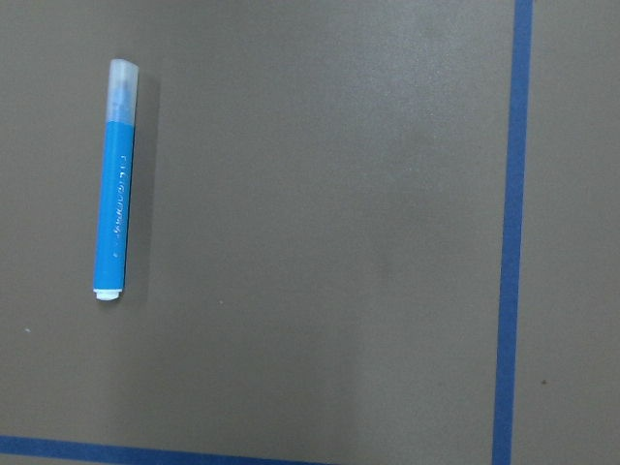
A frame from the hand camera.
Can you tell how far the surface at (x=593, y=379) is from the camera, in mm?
About 241 mm.
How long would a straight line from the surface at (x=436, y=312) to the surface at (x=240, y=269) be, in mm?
About 111 mm.
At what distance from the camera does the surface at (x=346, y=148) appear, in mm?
About 254 mm.
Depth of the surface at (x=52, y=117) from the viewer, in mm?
About 261 mm.
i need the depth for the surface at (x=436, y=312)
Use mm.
About 246 mm.
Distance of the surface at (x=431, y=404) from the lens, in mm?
About 243 mm.
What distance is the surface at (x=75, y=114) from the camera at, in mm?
About 261 mm.
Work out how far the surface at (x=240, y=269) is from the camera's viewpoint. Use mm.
About 252 mm.
